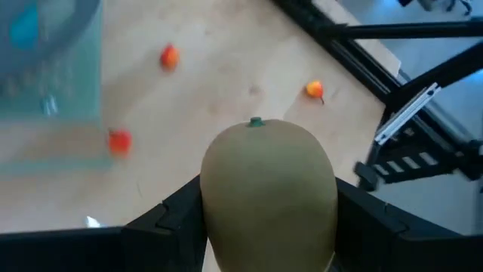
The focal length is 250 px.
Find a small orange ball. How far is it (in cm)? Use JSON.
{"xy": [170, 55], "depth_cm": 36.8}
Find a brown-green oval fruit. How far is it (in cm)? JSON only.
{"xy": [269, 189], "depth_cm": 7.3}
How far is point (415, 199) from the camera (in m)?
1.754
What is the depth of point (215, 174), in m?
0.079
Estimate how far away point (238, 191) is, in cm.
7.4
